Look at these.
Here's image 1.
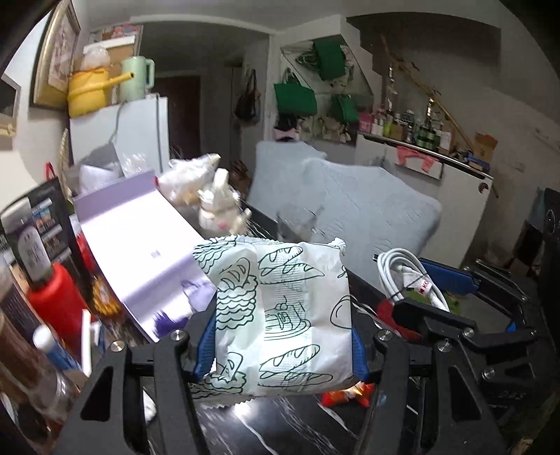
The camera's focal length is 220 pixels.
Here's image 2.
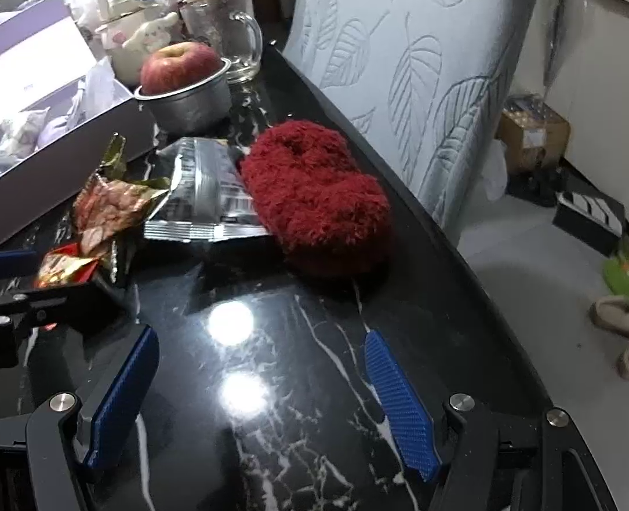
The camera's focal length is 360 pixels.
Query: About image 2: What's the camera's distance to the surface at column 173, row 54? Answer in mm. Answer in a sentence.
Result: Along the camera's viewing axis, the surface at column 173, row 54 is 274 mm out.
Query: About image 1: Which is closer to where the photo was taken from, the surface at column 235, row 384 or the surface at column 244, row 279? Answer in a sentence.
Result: Looking at the surface at column 235, row 384 and the surface at column 244, row 279, the camera sits closer to the surface at column 235, row 384.
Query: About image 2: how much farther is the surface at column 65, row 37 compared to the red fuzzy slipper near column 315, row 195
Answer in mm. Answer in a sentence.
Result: The depth of the surface at column 65, row 37 minus the depth of the red fuzzy slipper near column 315, row 195 comes out to 227 mm.
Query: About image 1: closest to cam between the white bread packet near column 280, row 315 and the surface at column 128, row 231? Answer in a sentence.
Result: Depth-wise, of the white bread packet near column 280, row 315 and the surface at column 128, row 231, the nearer is the white bread packet near column 280, row 315.
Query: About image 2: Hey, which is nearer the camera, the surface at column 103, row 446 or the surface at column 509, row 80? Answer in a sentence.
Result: The surface at column 103, row 446 and the surface at column 509, row 80 differ in depth, and the closer of them is the surface at column 103, row 446.
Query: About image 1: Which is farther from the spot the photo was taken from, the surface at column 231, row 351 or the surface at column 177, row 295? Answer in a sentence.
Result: In terms of distance to the camera, between the surface at column 231, row 351 and the surface at column 177, row 295 the larger belongs to the surface at column 177, row 295.
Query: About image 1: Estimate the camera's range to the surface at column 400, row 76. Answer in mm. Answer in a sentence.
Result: The camera is separated from the surface at column 400, row 76 by 1336 mm.
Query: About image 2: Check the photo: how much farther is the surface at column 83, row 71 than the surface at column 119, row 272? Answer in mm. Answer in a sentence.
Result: Along the optical axis, the surface at column 83, row 71 is offset behind the surface at column 119, row 272 by 183 mm.
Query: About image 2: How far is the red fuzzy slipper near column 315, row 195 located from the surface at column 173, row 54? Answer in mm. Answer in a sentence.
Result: The estimated distance from the surface at column 173, row 54 to the red fuzzy slipper near column 315, row 195 is 227 mm.
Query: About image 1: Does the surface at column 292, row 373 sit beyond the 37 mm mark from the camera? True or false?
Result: True
